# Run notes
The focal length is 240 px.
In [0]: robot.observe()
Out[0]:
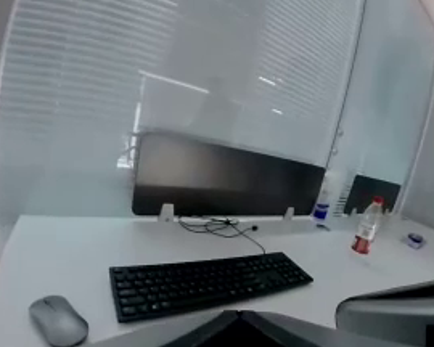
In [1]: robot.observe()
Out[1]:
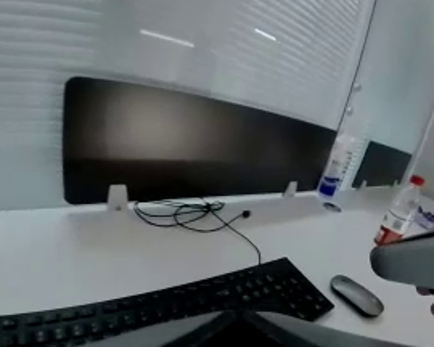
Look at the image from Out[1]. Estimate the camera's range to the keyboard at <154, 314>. 26.0 cm
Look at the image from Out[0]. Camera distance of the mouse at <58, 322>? 26.6 cm
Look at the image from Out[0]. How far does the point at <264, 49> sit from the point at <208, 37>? 21.2 cm
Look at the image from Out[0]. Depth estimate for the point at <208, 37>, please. 69.3 cm
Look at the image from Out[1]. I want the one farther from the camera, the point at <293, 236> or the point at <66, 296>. the point at <293, 236>
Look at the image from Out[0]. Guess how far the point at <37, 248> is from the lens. 43.7 cm
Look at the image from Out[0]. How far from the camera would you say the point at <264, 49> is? 78.8 cm
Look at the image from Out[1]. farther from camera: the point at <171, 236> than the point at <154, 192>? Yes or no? no
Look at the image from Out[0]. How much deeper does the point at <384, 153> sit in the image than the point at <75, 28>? 82.6 cm
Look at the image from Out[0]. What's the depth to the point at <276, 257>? 59.0 cm
